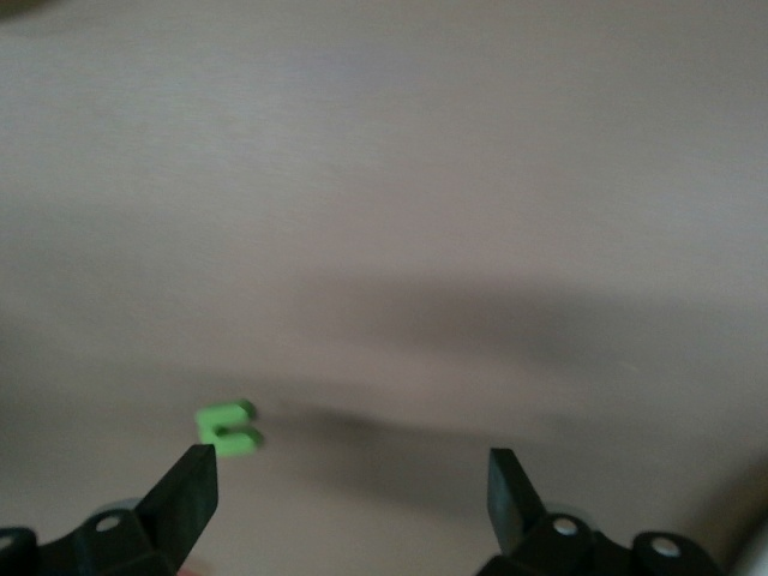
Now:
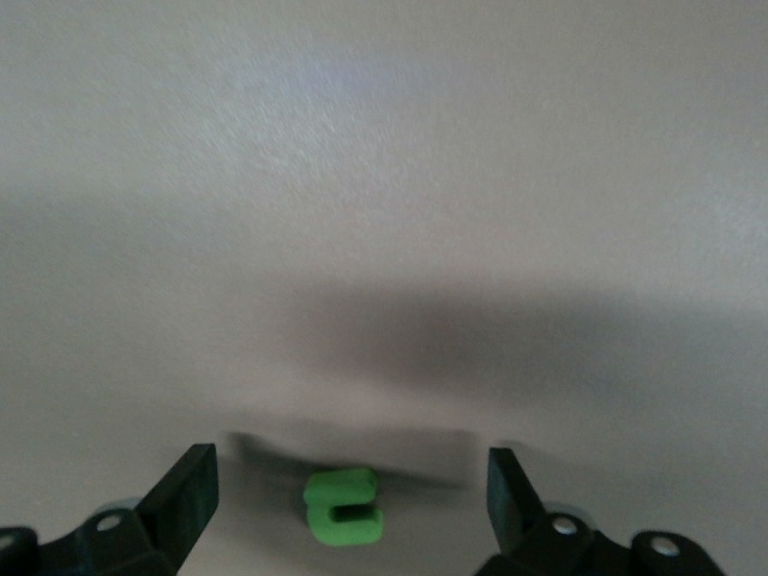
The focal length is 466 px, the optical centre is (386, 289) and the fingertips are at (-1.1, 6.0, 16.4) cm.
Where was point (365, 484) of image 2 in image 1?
[242, 411]
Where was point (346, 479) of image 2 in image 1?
[225, 407]
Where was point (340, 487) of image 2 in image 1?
[222, 412]
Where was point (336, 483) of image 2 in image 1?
[220, 409]
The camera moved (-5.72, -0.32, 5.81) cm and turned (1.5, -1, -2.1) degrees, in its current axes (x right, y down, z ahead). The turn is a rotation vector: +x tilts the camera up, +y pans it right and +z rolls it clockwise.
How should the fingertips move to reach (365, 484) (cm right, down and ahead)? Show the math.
In image 1: (242, 411)
Lens distortion: small
Corrected for the turn = (242, 411) rotated by (-1.5, 1, 2.1) degrees = (245, 418)
Parallax in x = 245 − 365 = -120 px
Pixels from centre = 245 − 386 = -141 px
Depth = (focal length × move right − pixels from centre × move ahead) ÷ parallax = (466 × (-5.72) − (-141) × 5.81) ÷ (-120) = (-2665.52 − (-819.21)) ÷ (-120) = -1846.31 ÷ (-120) = 15.4 cm
Right of the camera = (x − centre x) × depth ÷ focal length = (365 − 386) × 15.4 ÷ 466 = -0.7 cm
Down from the camera = (y − centre y) × depth ÷ focal length = (484 − 289) × 15.4 ÷ 466 = 6.4 cm
Offset = (right, down, depth) − fingertips = (-0.7, 6.4, 15.4) − (-1.1, 6.0, 16.4) = (0.4, 0.4, -1.0) cm
Would the fingertips close on that exact spot? yes
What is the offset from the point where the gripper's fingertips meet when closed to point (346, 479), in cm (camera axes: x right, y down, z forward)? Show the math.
In image 1: (225, 407)
Lens distortion: small
Corrected for the turn = (225, 407) rotated by (-1.5, 1, 2.1) degrees = (229, 413)
Parallax in x = 229 − 346 = -117 px
Pixels from centre = 229 − 386 = -157 px
Depth = (focal length × move right − pixels from centre × move ahead) ÷ parallax = (466 × (-5.72) − (-157) × 5.81) ÷ (-117) = (-2665.52 − (-912.17)) ÷ (-117) = -1753.35 ÷ (-117) = 15.0 cm
Right of the camera = (x − centre x) × depth ÷ focal length = (346 − 386) × 15.0 ÷ 466 = -1.3 cm
Down from the camera = (y − centre y) × depth ÷ focal length = (479 − 289) × 15.0 ÷ 466 = 6.1 cm
Offset = (right, down, depth) − fingertips = (-1.3, 6.1, 15.0) − (-1.1, 6.0, 16.4) = (-0.2, 0.1, -1.4) cm
Would the fingertips close on that exact spot? yes
